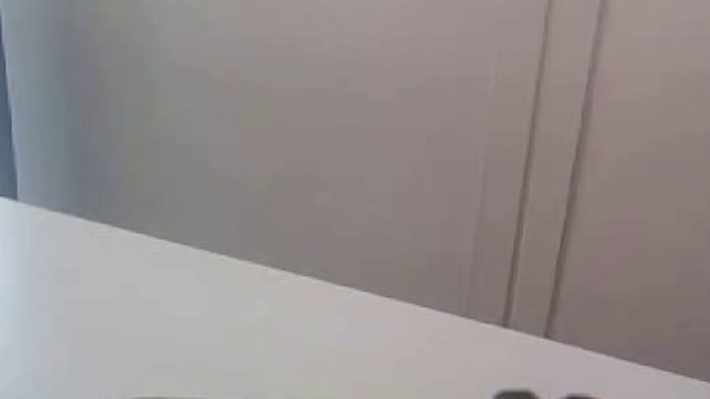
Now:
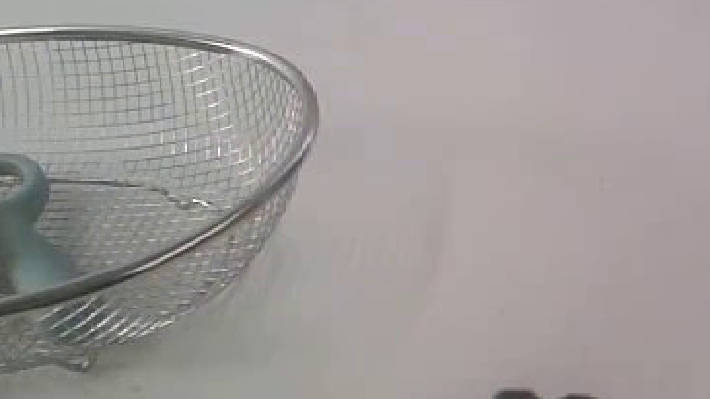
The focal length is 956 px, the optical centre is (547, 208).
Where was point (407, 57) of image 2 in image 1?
out of view
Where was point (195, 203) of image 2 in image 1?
out of view
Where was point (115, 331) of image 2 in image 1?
out of view
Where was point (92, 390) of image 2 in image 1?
out of view
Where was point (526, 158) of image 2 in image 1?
out of view
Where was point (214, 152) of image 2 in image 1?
out of view
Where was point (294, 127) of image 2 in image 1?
out of view
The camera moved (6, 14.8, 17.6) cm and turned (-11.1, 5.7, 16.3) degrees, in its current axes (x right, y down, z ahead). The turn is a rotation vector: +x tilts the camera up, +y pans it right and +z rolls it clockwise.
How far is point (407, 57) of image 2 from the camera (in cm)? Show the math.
Match in image 1: out of view, so can't triangulate
Depth by eye ≈ 56.0 cm
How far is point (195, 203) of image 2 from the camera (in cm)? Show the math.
Match in image 1: out of view, so can't triangulate
Depth by eye ≈ 43.6 cm
